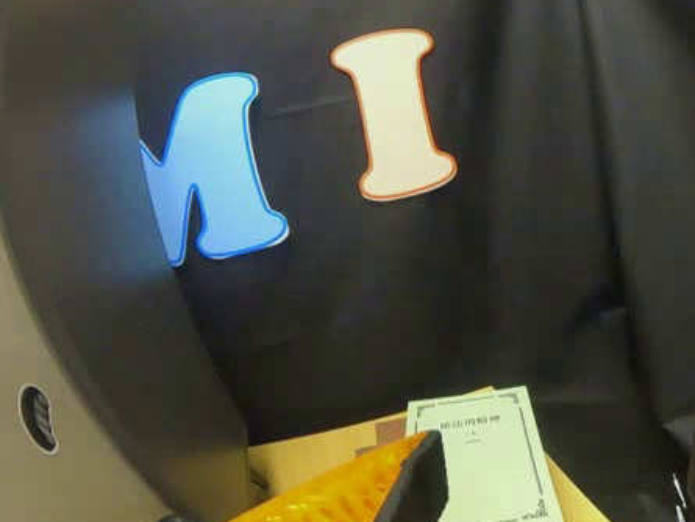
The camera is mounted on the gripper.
Operator: Can you estimate how far pixel column 235, row 83 is from the book located at column 488, row 468 (inches)?
Robot: 26.8 in
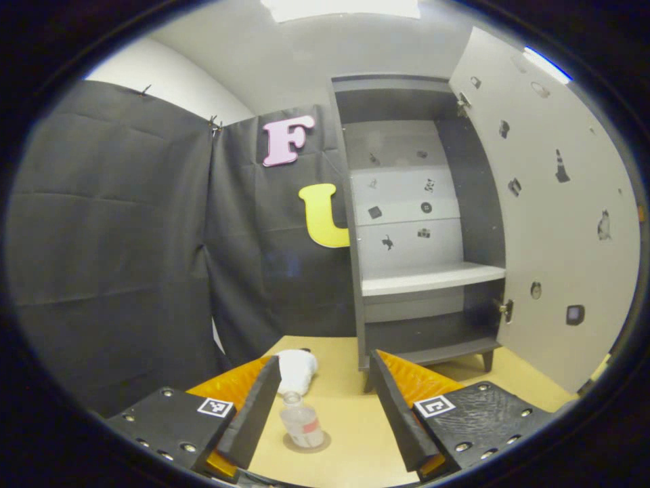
Operator: Can you estimate how far pixel column 363, row 252 is from pixel column 378, row 268 (inches)?
Robot: 3.2 in
